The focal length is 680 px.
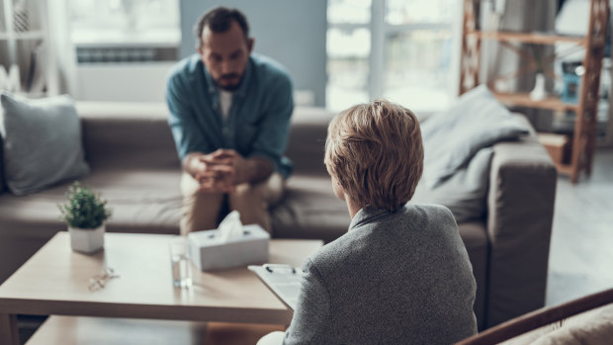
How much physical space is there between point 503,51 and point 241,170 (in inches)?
109

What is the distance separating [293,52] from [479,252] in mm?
2369

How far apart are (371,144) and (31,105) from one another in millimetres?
2050

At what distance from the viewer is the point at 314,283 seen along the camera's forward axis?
3.49 feet

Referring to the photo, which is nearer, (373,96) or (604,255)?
(604,255)

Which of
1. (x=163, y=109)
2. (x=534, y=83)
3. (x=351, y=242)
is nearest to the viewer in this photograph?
(x=351, y=242)

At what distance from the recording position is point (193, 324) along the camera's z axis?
2088mm

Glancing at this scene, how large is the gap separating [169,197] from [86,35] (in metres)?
2.19

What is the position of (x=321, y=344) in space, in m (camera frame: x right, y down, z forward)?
(0.02, 0.27, 1.08)

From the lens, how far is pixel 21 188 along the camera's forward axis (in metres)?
2.64

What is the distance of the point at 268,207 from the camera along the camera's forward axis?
2555mm

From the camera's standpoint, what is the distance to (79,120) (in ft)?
9.78

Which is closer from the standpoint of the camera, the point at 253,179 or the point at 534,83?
the point at 253,179

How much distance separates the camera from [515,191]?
219cm

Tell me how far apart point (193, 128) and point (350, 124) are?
1.58m

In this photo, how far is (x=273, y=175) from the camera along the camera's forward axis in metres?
2.62

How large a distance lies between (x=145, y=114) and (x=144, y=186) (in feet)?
1.30

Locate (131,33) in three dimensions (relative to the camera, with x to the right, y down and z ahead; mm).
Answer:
(-1133, -905, 4434)

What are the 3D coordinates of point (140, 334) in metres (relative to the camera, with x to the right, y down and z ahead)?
(-0.49, 0.48, 2.04)

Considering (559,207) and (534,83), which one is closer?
(559,207)

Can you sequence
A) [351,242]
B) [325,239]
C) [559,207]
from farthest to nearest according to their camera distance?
[559,207]
[325,239]
[351,242]

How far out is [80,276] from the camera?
1864 mm

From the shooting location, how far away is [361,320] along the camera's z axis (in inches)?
42.6
